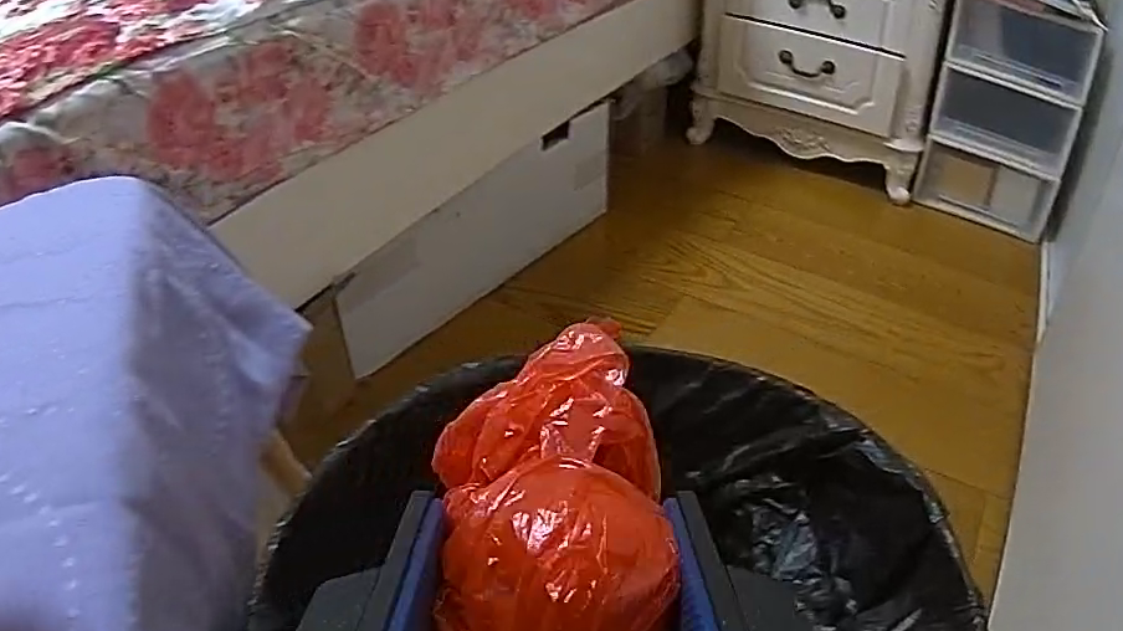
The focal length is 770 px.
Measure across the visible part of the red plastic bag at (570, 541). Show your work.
True size ≈ 3.2 cm
Edge pixels: (444, 547), (671, 537)
Size in the image = √((671 - 444)² + (547 - 537)²) = 227 px
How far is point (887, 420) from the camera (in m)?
1.072
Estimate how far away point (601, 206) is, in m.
1.492
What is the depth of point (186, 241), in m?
0.366
